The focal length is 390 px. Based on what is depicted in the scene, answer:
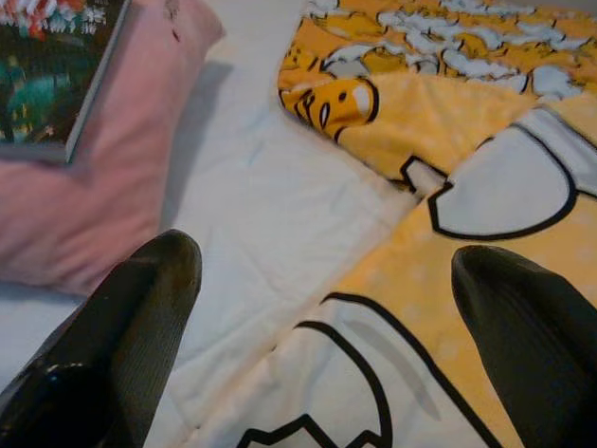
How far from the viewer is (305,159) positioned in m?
0.395

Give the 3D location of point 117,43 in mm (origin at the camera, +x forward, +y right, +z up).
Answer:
(291, -138, 137)

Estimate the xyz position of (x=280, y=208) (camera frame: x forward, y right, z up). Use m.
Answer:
(0.339, -0.016, 0.014)

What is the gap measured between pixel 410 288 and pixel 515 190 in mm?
113

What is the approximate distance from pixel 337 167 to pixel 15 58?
10.48 inches

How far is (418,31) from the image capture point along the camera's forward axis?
28.49 inches

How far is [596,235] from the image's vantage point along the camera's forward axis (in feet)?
0.848

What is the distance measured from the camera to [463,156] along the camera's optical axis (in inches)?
12.55

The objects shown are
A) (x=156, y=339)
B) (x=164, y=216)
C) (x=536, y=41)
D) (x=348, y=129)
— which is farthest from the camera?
(x=536, y=41)

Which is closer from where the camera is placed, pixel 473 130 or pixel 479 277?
pixel 479 277

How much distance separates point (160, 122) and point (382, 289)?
0.701 ft

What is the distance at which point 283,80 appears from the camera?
48.1 cm

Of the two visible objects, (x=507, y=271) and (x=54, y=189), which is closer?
(x=507, y=271)

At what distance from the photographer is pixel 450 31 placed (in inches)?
29.33

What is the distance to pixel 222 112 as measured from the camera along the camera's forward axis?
0.447m

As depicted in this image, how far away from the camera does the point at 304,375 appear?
0.222 meters

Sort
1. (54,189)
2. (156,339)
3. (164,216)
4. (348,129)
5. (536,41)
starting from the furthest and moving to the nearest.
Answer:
1. (536,41)
2. (348,129)
3. (164,216)
4. (54,189)
5. (156,339)

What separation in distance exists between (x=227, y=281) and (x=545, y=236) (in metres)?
0.222

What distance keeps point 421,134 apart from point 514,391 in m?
0.303

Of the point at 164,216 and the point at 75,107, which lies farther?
the point at 164,216

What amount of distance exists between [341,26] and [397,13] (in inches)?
7.21

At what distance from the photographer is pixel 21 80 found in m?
0.237

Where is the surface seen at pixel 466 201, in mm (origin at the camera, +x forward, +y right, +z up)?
(276, 120, 16)
